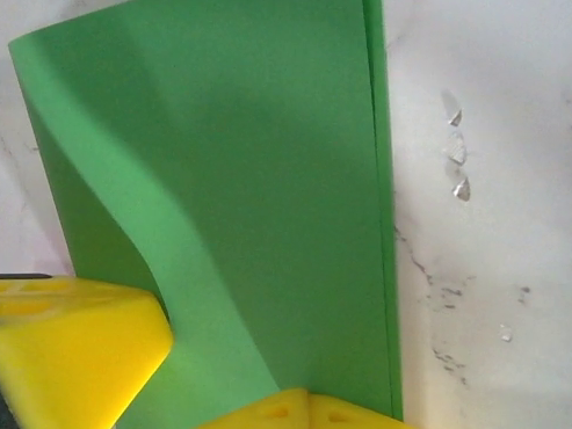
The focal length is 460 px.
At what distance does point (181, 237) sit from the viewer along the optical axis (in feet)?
0.311

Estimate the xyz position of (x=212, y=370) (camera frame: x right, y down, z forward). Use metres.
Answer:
(-0.016, 0.034, 0.100)

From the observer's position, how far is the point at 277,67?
0.232 ft

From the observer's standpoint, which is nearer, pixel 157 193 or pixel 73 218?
pixel 157 193

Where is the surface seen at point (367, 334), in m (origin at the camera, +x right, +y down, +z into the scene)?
(0.013, 0.019, 0.072)

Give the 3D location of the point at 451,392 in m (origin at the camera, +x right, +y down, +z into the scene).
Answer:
(0.024, 0.026, 0.063)

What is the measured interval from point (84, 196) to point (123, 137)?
2.4cm

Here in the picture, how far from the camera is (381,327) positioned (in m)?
0.070

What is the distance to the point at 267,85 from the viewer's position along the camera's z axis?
72 mm

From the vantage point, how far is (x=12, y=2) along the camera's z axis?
0.379 ft

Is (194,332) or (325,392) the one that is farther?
(194,332)

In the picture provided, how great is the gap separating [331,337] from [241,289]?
21 millimetres

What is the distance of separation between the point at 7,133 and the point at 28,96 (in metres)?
0.022

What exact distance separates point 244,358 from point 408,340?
0.039 m

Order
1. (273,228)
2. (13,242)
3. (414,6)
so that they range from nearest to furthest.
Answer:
(414,6) → (273,228) → (13,242)

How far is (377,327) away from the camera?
0.070m

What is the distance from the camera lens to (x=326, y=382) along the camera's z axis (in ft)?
0.261

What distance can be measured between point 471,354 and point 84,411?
74mm

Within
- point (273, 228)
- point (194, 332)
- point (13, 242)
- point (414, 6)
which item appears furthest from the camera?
point (13, 242)

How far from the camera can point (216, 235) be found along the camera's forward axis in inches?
3.47

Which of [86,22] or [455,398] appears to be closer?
[455,398]

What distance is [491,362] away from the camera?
0.059 m

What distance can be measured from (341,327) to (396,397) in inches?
0.55
